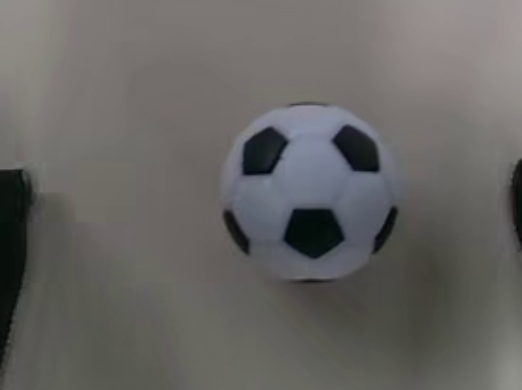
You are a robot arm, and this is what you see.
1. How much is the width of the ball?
2.1 cm
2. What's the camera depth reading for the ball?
8.3 cm
